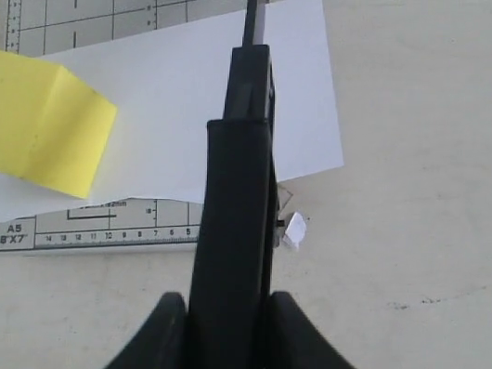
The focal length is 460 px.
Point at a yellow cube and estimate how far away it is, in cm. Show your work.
Location: (21, 118)
Edge pixels: (9, 174), (48, 61)
Size in pixels = sqrt((48 - 9)^2 + (174 - 61)^2) = 120 px
Physical size ≈ 6.0 cm
Depth = focal length * physical size / size in pixels = 460 * 6.0 / 120 = 23.0 cm
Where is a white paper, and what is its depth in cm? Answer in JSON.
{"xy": [164, 76], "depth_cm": 28.3}
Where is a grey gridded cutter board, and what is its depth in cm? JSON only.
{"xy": [43, 27], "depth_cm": 31.4}
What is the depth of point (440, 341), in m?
0.25
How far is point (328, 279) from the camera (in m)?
0.28
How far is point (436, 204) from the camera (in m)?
0.27
